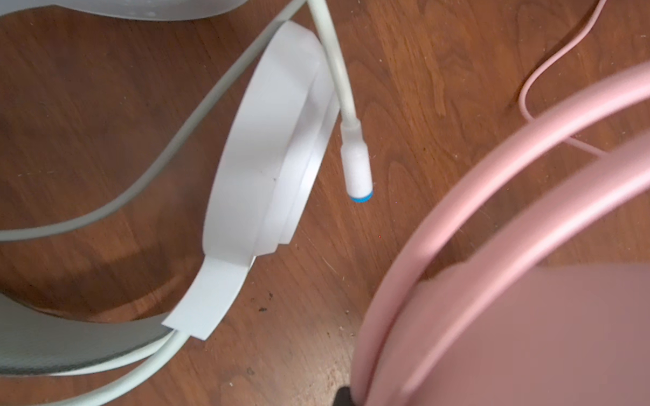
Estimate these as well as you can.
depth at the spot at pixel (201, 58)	21 centimetres
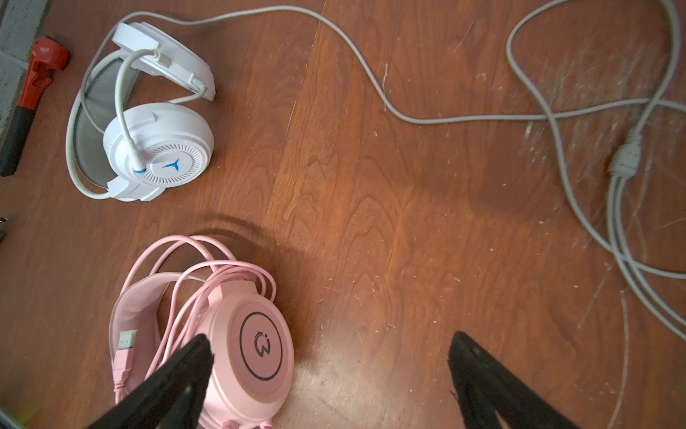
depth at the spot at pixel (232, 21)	33 centimetres
